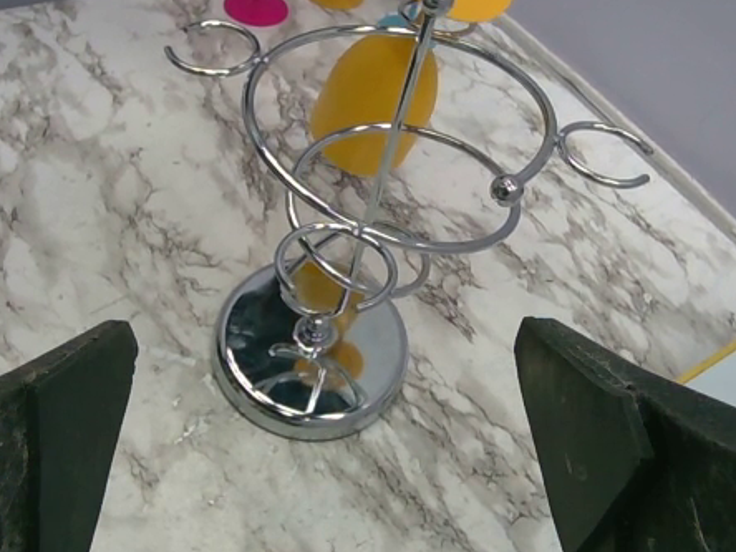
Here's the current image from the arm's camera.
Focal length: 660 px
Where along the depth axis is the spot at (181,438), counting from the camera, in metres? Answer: around 0.442 metres
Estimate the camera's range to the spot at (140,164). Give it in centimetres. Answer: around 57.2 centimetres
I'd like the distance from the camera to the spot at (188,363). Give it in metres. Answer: around 0.474 metres
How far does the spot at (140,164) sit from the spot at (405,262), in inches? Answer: around 9.9 inches
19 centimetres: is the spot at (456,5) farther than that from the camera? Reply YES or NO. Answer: YES
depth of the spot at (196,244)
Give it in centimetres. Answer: around 53.4 centimetres
